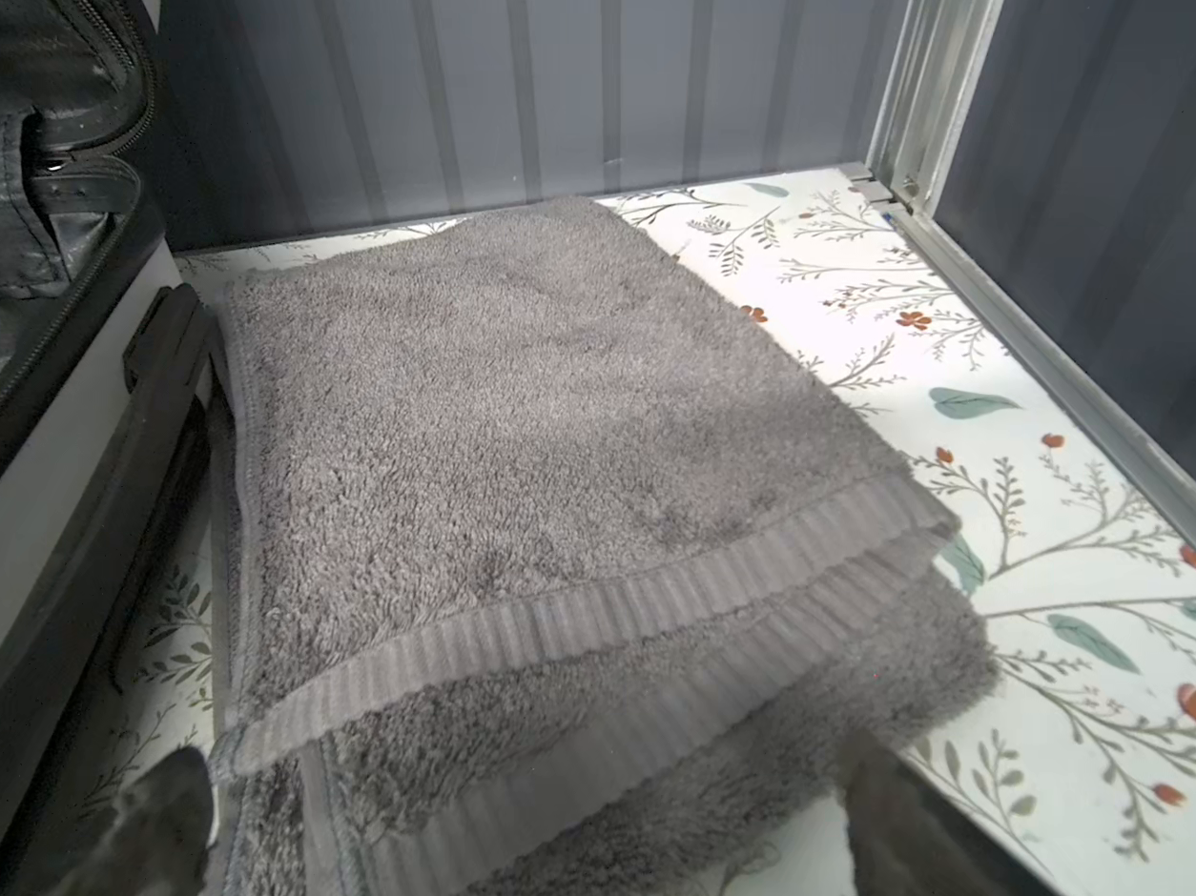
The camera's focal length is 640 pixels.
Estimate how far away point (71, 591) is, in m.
0.160
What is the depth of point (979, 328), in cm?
29.9
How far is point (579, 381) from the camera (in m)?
0.239
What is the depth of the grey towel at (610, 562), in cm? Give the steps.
Real size ≈ 20.4 cm
Edges: (228, 668), (911, 479)
Size in pixels = √((911 − 228)² + (668 − 479)²) = 709 px
Depth = focal length × real size ÷ size in pixels = 640 × 20.4 ÷ 709 = 18.4 cm
